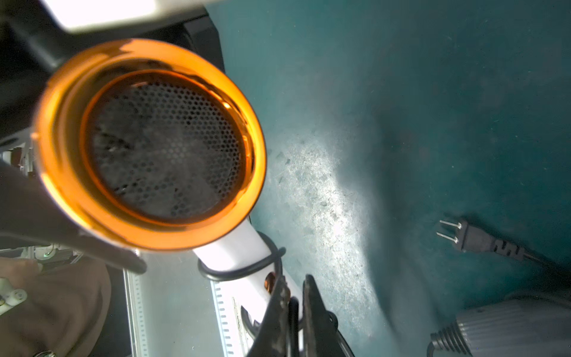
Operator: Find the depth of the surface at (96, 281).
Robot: 733 mm
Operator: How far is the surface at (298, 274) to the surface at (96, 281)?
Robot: 884 mm
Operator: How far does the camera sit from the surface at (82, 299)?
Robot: 685 mm
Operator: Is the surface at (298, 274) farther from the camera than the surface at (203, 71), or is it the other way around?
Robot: the surface at (298, 274)
